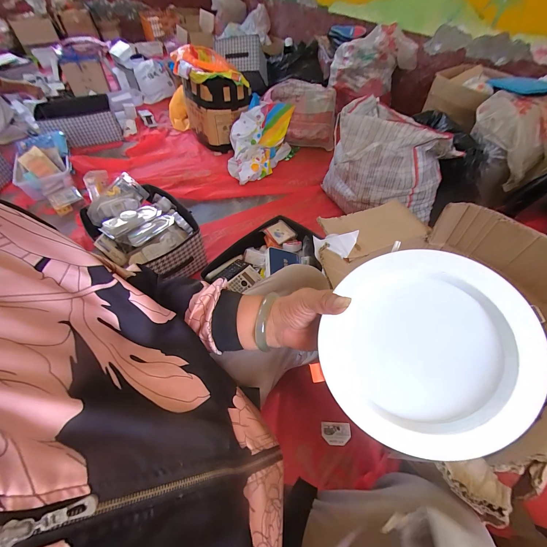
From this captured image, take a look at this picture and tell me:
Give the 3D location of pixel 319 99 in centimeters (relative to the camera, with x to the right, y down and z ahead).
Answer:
(28.4, -107.9, 161.1)

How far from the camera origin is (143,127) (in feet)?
6.71

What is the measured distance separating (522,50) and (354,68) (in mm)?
821

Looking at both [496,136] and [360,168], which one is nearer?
[360,168]

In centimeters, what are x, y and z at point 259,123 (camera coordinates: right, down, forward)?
(-8.5, -91.0, 157.5)

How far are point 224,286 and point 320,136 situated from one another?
159.8 cm

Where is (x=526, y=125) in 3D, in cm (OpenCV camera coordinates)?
(109.0, -63.9, 112.3)

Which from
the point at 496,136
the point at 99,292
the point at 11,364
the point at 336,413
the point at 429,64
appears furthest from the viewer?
the point at 429,64

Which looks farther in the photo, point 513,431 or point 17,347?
point 513,431

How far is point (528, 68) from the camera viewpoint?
1289 millimetres

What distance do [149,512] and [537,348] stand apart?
31.2cm

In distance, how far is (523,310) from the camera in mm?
222

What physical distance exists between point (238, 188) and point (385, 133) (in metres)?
0.79

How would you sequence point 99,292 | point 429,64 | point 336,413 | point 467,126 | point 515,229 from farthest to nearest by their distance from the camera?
point 429,64 → point 467,126 → point 336,413 → point 515,229 → point 99,292

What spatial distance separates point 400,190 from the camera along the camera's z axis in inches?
39.04

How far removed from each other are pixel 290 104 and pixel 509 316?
5.987ft

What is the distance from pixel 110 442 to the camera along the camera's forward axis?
155 millimetres

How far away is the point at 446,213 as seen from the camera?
62.7 cm

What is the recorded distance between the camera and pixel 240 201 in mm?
1398

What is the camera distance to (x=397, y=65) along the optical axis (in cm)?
160.3

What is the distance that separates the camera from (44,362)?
0.492 ft

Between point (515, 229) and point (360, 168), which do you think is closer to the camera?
point (515, 229)

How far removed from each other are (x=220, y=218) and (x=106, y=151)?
1.10m
